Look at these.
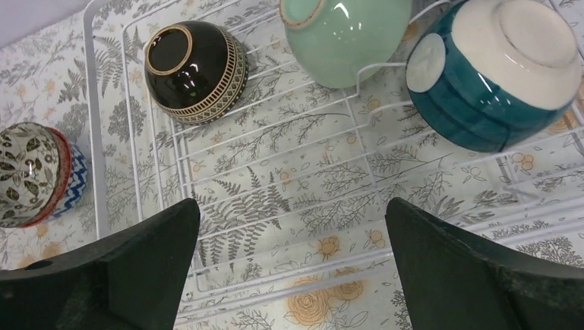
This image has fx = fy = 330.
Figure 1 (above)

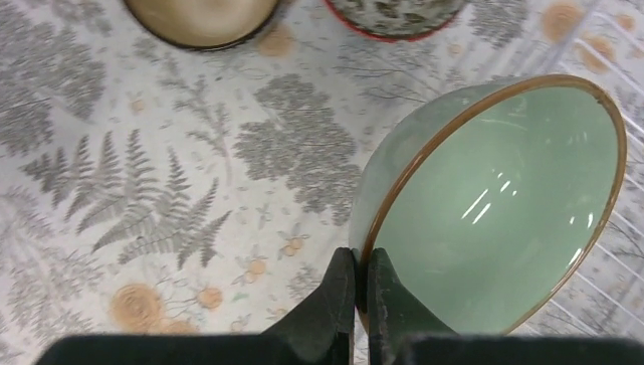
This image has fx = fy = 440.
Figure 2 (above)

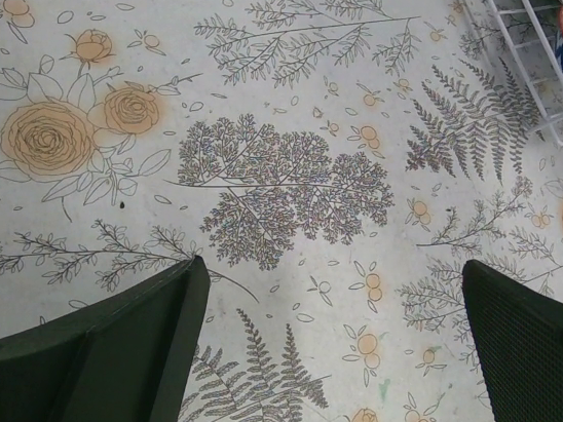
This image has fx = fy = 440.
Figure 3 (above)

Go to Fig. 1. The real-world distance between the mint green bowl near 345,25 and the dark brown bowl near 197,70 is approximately 142 millimetres.
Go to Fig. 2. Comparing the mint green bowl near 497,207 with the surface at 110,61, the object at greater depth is the surface at 110,61.
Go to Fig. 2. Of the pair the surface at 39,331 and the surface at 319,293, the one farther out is the surface at 39,331.
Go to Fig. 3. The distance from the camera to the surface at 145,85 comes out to 249 millimetres.
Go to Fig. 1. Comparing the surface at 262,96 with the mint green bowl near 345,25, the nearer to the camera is the mint green bowl near 345,25.
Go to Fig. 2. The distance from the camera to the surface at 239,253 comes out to 355 millimetres.
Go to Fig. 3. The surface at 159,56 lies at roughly 255 millimetres from the camera.
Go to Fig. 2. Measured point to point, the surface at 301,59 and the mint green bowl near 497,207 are 225 millimetres apart.
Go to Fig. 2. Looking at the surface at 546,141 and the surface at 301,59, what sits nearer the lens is the surface at 546,141.
